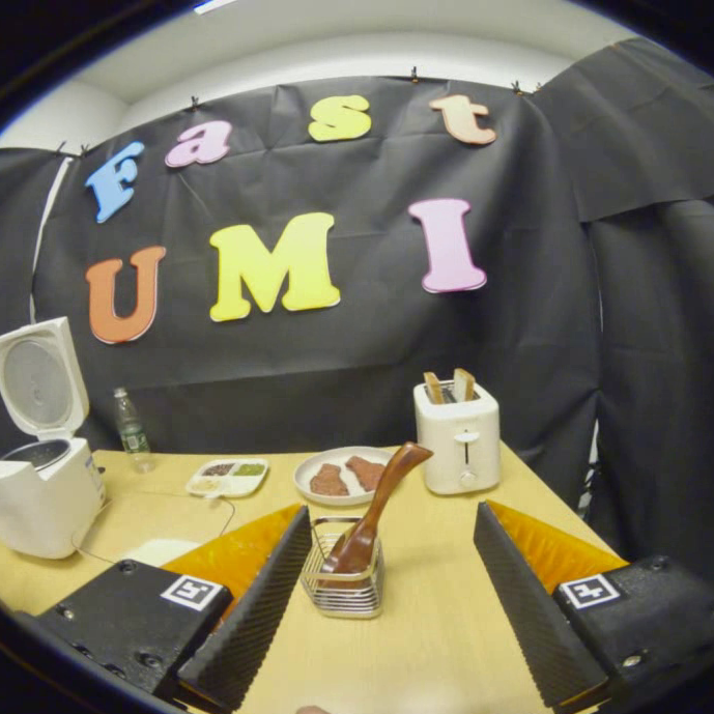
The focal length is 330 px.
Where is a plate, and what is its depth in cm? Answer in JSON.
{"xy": [334, 457], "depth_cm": 69.3}
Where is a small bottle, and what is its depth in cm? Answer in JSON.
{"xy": [126, 416], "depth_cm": 58.2}
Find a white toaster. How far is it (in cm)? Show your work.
Position in the image: (454, 423)
Endpoints: (417, 440), (498, 434)
Apparent size = √((498 − 417)² + (440 − 434)²) = 81 px
Physical size ≈ 13.1 cm
Depth = focal length × physical size / apparent size = 330 × 13.1 / 81 = 53.4 cm
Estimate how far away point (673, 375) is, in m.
0.585
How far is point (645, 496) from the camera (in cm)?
67.0
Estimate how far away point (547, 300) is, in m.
0.829
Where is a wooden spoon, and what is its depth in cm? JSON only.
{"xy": [352, 550], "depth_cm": 28.6}
